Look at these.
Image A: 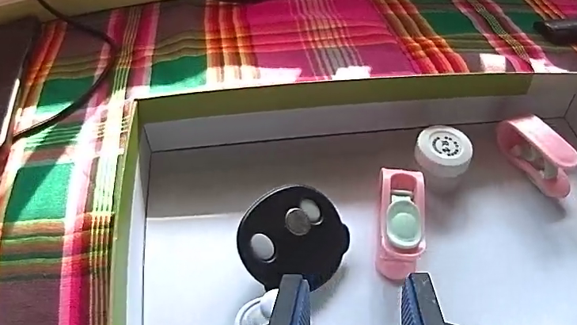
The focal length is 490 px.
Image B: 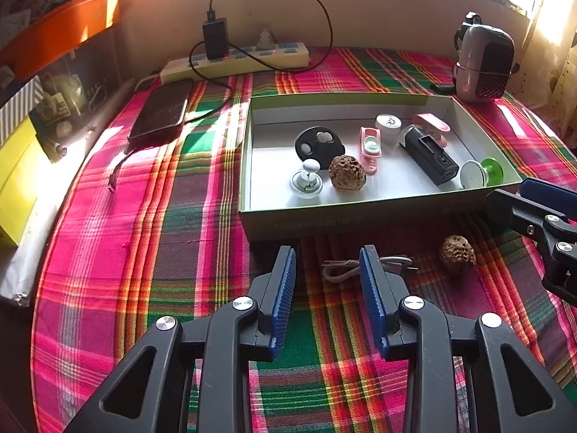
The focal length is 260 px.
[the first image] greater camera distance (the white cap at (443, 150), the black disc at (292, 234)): the white cap
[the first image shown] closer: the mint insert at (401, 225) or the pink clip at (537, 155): the mint insert
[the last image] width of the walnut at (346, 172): 0.027 metres
